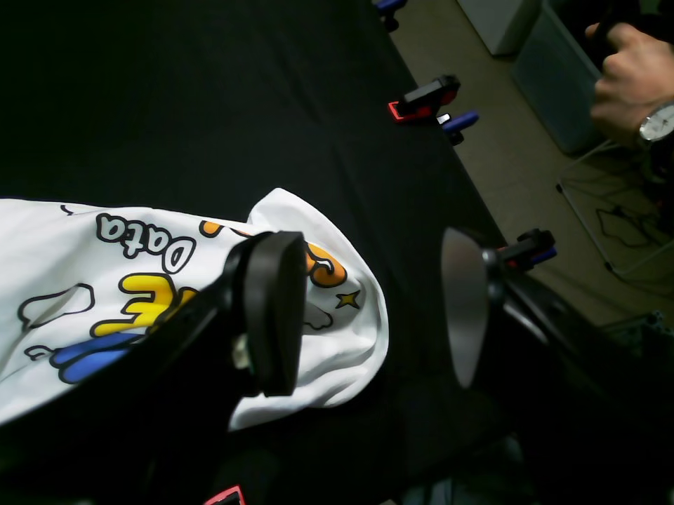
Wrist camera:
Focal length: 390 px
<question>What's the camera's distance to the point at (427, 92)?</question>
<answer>~49.9 cm.</answer>
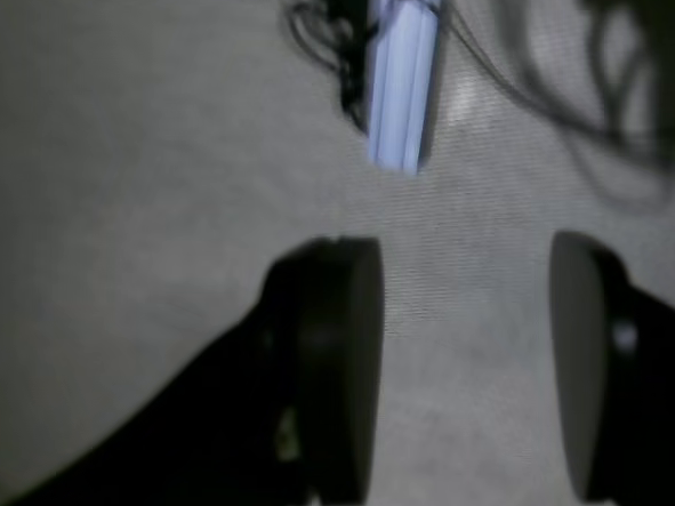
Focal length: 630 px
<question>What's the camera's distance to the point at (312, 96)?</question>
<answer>~32.5 cm.</answer>
